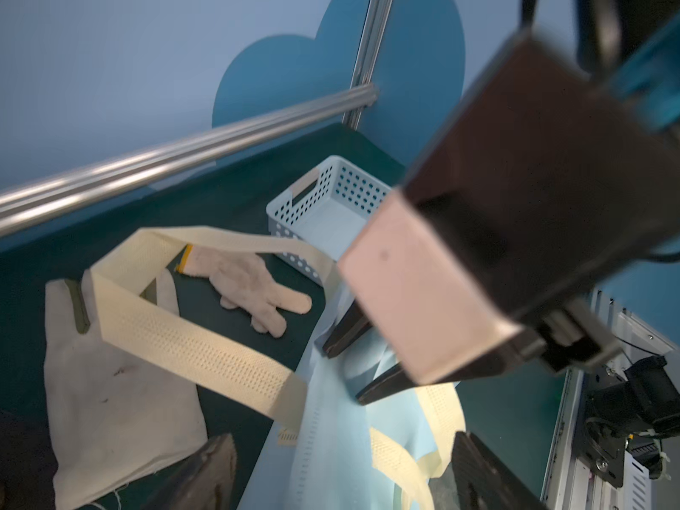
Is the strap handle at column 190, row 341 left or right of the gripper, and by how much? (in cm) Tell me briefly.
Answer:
Approximately 8 cm to the left.
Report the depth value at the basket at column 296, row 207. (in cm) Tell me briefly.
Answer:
48 cm.
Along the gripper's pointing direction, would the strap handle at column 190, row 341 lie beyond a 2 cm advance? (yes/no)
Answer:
yes
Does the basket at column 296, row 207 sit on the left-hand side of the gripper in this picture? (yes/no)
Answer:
yes
